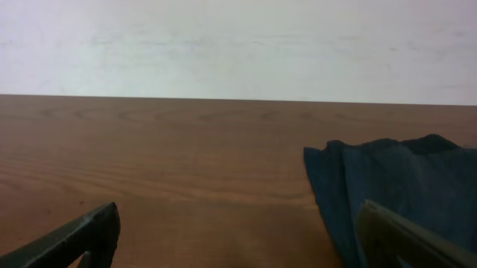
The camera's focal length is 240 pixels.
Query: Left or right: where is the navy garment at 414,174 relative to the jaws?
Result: right
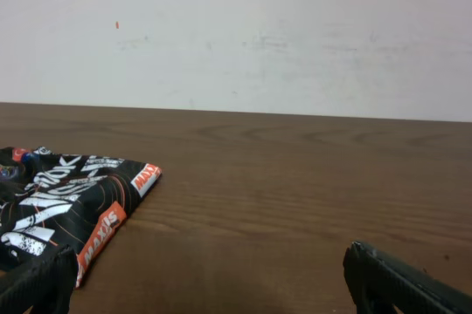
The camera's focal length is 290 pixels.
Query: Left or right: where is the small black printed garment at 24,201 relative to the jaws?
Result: left
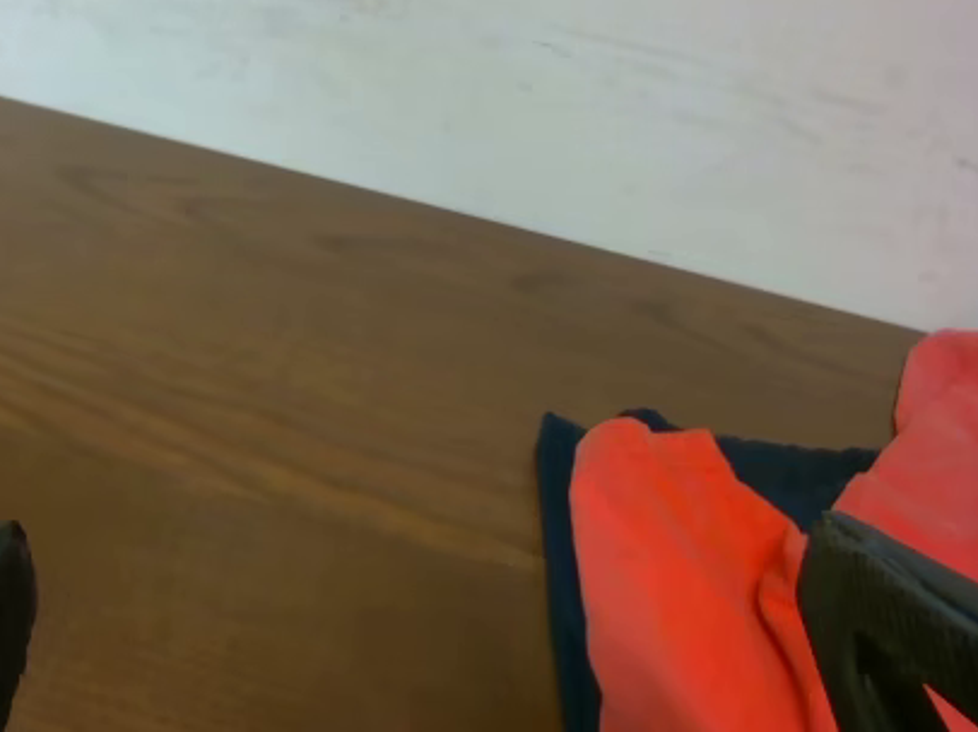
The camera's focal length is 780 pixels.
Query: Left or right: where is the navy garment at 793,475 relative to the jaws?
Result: right
